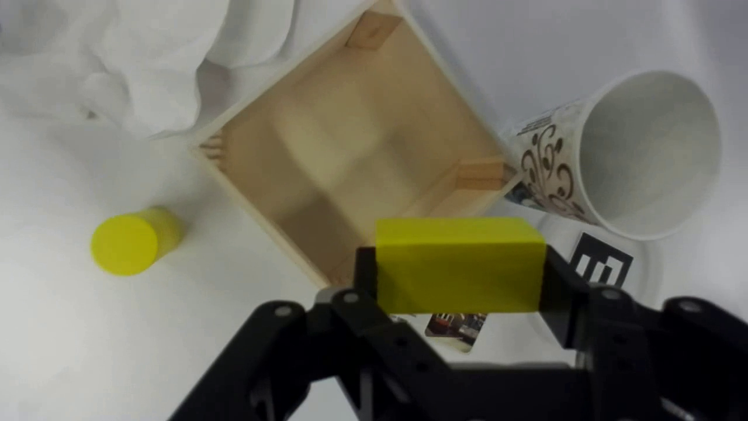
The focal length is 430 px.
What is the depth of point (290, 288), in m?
0.281
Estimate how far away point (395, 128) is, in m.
0.287
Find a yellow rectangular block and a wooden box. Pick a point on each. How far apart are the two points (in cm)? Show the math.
Yellow rectangular block: at (460, 265), depth ≈ 14.7 cm
Wooden box: at (362, 145), depth ≈ 28.2 cm
Difference in the image plane ≈ 7.3 cm
Depth difference = 28.2 - 14.7 = 13.5 cm
Distance = √(difference in the image plane² + depth difference²) = √(7.3² + 13.5²) = 15.3 cm
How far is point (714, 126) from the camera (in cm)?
21.9
